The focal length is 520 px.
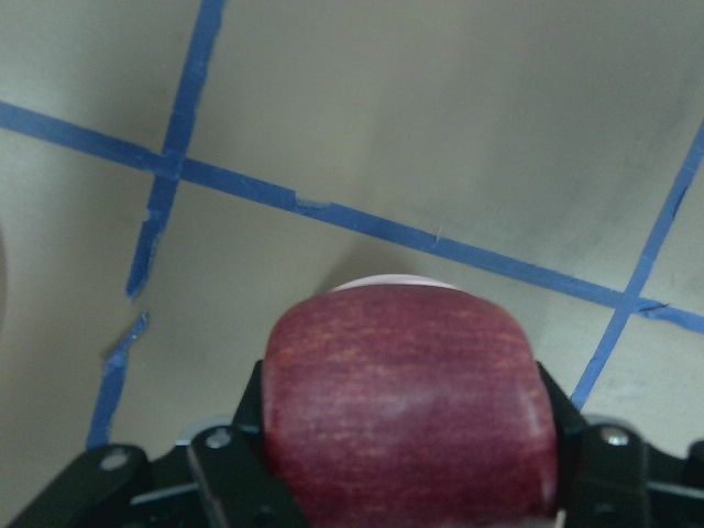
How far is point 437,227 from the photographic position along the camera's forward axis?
0.817 feet

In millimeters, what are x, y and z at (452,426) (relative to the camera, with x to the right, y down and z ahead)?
(20, 35, 110)

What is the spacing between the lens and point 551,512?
0.375 ft

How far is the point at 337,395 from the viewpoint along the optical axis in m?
0.11

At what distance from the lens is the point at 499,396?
0.11 metres

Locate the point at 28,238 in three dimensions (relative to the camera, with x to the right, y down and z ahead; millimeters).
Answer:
(-142, -10, 219)

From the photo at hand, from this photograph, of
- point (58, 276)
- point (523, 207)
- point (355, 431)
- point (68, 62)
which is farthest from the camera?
point (523, 207)

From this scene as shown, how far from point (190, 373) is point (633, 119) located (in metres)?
0.25

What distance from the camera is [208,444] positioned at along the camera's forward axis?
105 mm

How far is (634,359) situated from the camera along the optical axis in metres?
0.29

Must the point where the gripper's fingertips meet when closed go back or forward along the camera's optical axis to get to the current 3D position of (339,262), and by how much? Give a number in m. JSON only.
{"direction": "forward", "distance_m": 0.087}

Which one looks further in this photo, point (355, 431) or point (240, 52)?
point (240, 52)

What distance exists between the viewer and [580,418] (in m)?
0.12

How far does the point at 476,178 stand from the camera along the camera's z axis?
0.25 metres

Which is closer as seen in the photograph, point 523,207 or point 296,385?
point 296,385

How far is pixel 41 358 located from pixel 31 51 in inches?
5.20

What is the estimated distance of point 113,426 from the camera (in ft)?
0.82

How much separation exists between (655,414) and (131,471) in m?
0.31

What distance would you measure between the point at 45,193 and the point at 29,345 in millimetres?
71

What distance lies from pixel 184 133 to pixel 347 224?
0.08 m

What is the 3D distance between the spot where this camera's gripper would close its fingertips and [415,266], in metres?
0.10

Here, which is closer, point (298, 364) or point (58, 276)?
point (298, 364)

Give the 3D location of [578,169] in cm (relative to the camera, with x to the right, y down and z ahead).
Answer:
(10.7, -4.5, 25.4)

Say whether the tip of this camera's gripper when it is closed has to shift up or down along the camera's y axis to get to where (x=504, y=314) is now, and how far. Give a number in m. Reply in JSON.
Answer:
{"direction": "up", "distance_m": 0.024}

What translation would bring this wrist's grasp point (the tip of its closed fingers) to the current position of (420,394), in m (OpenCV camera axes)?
(0.002, -0.010, -0.047)

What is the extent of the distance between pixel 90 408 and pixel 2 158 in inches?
4.69

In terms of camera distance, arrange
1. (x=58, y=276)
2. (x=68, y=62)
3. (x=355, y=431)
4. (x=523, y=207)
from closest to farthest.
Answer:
(x=355, y=431) → (x=68, y=62) → (x=58, y=276) → (x=523, y=207)
